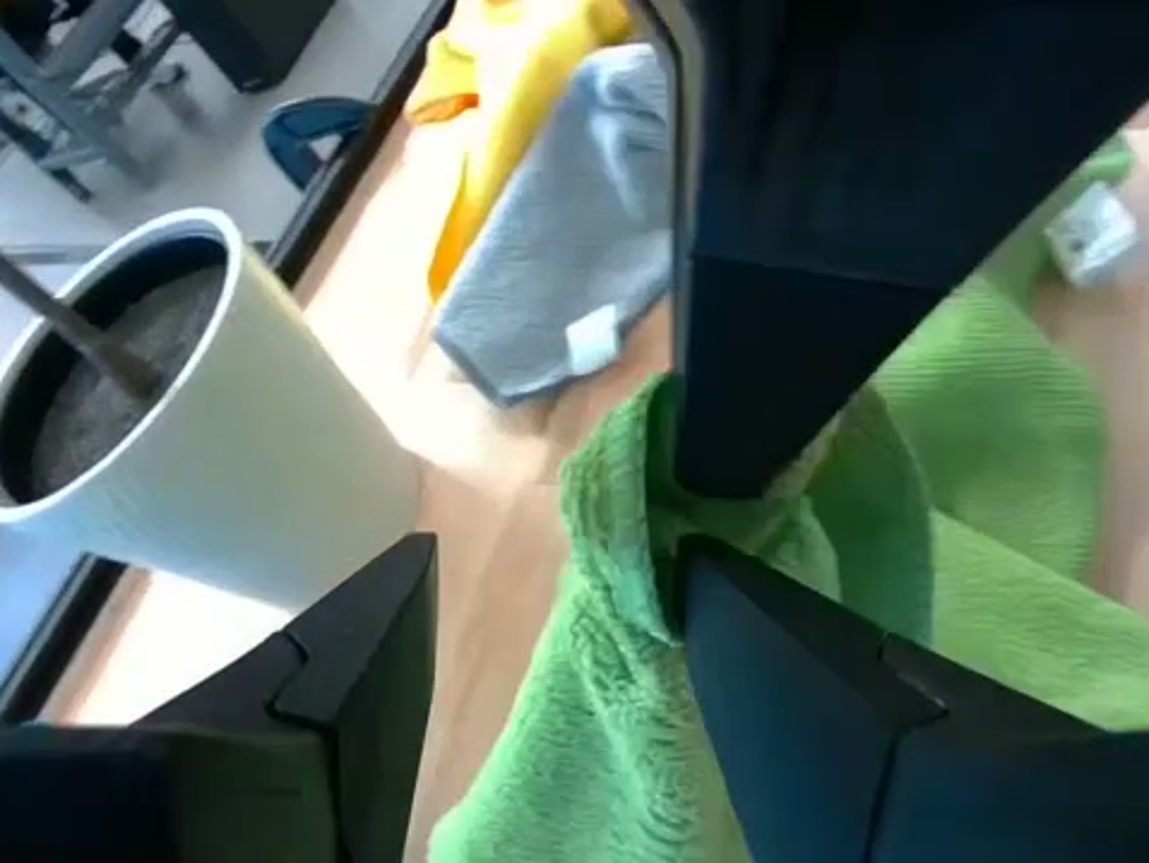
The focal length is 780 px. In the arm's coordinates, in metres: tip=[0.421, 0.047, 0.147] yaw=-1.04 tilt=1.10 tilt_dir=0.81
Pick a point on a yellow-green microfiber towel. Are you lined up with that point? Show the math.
Yellow-green microfiber towel: pixel (907, 515)
Where the gripper would land, going straight down: (594, 598)
Gap right in the picture ≈ 0.045 m
Gap up in the picture ≈ 0.020 m
Picture right, in the arm's axes = (cos(yaw), sin(yaw)) = (cos(-1.04), sin(-1.04)) = (0.506, -0.862)
Picture up, in the arm's axes = (-sin(yaw), cos(yaw)) = (0.862, 0.506)
Move = gap right * picture right + gap up * picture up = 0.045 * (0.506, -0.862) + 0.020 * (0.862, 0.506) = (0.040, -0.029) m
New position = tip + move = (0.421, 0.047) + (0.040, -0.029) = (0.461, 0.018) m
Length of the move = sqrt(0.040^2 + (-0.029)^2) = 0.049 m
Lined up (within 0.02 m)? 0.049 >= 0.02, so no
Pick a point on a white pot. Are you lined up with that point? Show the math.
White pot: pixel (248, 494)
Where the gripper would land, going straight down: (594, 598)
Gap right in the picture ≈ -0.145 m
Gap up in the picture ≈ 0.101 m
Picture right, in the arm's axes = (cos(yaw), sin(yaw)) = (cos(-1.04), sin(-1.04)) = (0.506, -0.862)
Picture up, in the arm's axes = (-sin(yaw), cos(yaw)) = (0.862, 0.506)
Move = gap right * picture right + gap up * picture up = -0.145 * (0.506, -0.862) + 0.101 * (0.862, 0.506) = (0.014, 0.176) m
New position = tip + move = (0.421, 0.047) + (0.014, 0.176) = (0.435, 0.223) m
Length of the move = sqrt(0.014^2 + 0.176^2) = 0.177 m
Lined up (within 0.02 m)? 0.177 >= 0.02, so no
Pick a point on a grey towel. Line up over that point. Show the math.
Grey towel: pixel (566, 260)
Where the gripper would land, going straight down: (594, 598)
Gap right in the picture ≈ -0.044 m
Gap up in the picture ≈ 0.235 m
Picture right, in the arm's axes = (cos(yaw), sin(yaw)) = (cos(-1.04), sin(-1.04)) = (0.506, -0.862)
Picture up, in the arm's axes = (-sin(yaw), cos(yaw)) = (0.862, 0.506)
Move = gap right * picture right + gap up * picture up = -0.044 * (0.506, -0.862) + 0.235 * (0.862, 0.506) = (0.180, 0.157) m
New position = tip + move = (0.421, 0.047) + (0.180, 0.157) = (0.601, 0.204) m
Length of the move = sqrt(0.180^2 + 0.157^2) = 0.239 m
Already lined up (within 0.02 m)? 0.239 >= 0.02, so no
